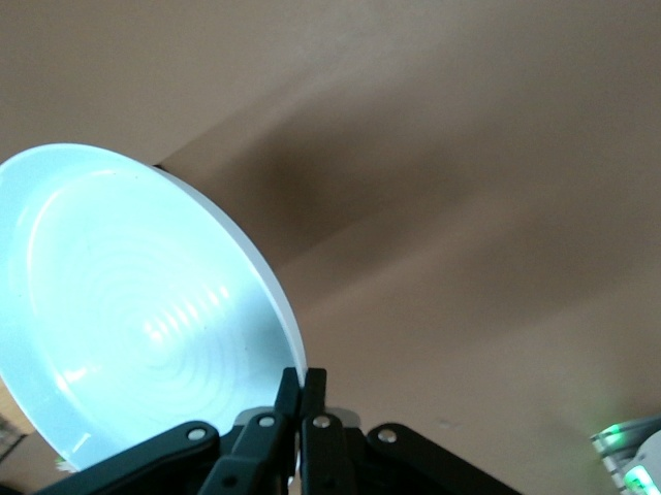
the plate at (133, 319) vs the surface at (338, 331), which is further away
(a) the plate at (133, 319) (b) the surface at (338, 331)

b

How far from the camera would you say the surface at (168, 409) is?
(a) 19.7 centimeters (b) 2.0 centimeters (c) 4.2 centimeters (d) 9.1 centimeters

a

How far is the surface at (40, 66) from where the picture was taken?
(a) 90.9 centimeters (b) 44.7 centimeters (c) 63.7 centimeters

b

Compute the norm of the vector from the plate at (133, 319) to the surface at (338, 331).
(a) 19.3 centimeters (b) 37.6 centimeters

b

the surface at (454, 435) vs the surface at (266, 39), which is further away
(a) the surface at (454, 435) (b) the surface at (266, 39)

a

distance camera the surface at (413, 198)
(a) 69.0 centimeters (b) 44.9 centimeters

b

